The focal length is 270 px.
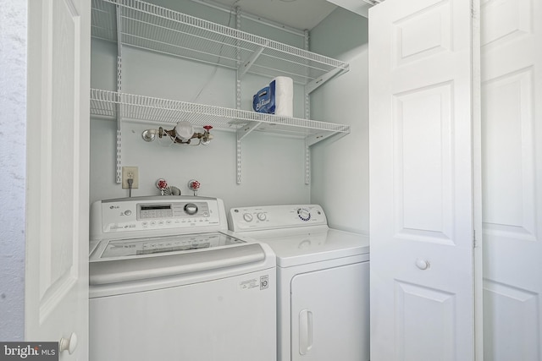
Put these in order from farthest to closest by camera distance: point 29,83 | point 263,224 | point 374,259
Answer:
point 263,224
point 374,259
point 29,83

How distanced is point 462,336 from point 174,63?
2.24m

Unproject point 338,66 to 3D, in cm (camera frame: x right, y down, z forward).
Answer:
(50, -85, 204)

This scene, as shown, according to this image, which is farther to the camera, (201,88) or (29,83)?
(201,88)

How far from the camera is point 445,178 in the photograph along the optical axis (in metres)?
1.21

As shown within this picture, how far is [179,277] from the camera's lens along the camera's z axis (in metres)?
1.11

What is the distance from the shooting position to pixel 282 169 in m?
2.35

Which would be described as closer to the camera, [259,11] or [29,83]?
[29,83]

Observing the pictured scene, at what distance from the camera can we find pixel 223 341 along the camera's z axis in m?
1.18

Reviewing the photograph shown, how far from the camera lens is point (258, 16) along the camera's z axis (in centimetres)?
225

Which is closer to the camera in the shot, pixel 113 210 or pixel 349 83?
pixel 113 210

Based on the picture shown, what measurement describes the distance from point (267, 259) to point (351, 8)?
154cm

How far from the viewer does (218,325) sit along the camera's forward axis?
1.17 metres

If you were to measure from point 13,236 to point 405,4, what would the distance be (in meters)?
1.71

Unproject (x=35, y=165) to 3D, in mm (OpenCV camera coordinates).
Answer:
(-405, -26, 472)

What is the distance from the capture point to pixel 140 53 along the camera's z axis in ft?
5.97

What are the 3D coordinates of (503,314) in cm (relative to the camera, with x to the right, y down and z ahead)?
(100, 58, 118)

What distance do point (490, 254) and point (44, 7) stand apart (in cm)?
172

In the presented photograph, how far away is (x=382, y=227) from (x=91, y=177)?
5.70 feet

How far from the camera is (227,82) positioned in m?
2.12

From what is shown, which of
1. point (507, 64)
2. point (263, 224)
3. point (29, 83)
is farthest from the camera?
point (263, 224)

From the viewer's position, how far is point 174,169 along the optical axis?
1914 mm

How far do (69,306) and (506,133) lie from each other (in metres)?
1.67
